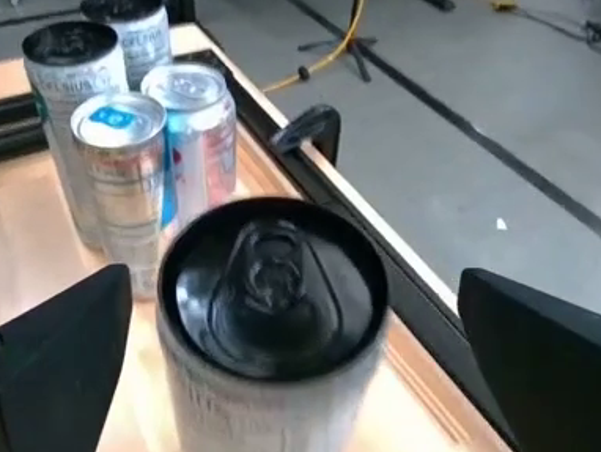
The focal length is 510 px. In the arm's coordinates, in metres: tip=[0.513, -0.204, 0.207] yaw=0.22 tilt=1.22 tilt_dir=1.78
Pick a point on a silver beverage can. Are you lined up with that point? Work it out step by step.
Silver beverage can: pixel (274, 307)
Going straight down, the gripper lands at: (305, 310)
Offset right in the picture ≈ -0.006 m
Offset up in the picture ≈ -0.001 m
Picture right, in the arm's axes = (cos(yaw), sin(yaw)) = (cos(0.22), sin(0.22)) = (0.976, 0.218)
Picture up, in the arm's axes = (-sin(yaw), cos(yaw)) = (-0.218, 0.976)
Move = offset right · picture right + offset up · picture up = -0.006 · (0.976, 0.218) + (-0.001) · (-0.218, 0.976) = (-0.006, -0.002) m
Target = tip + move = (0.513, -0.204) + (-0.006, -0.002) = (0.507, -0.206) m
Length of the move = √((-0.006)² + (-0.002)²) = 0.006 m
Lined up (within 0.02 m)? 0.006 < 0.02, so yes
